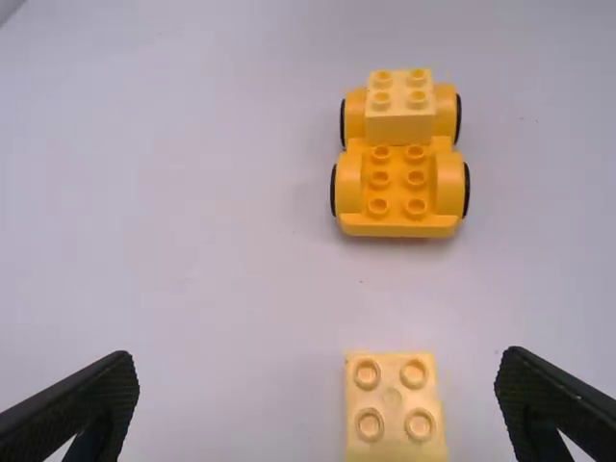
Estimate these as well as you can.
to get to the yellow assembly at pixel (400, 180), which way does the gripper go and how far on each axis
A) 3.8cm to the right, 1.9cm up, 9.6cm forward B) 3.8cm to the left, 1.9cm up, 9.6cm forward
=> A
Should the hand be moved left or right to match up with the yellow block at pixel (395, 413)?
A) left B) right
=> B
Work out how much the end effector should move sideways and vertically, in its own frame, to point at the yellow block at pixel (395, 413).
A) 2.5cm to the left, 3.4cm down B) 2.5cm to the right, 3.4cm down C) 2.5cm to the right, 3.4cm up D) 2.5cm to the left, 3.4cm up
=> B
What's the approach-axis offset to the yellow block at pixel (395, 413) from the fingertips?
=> 1.5cm
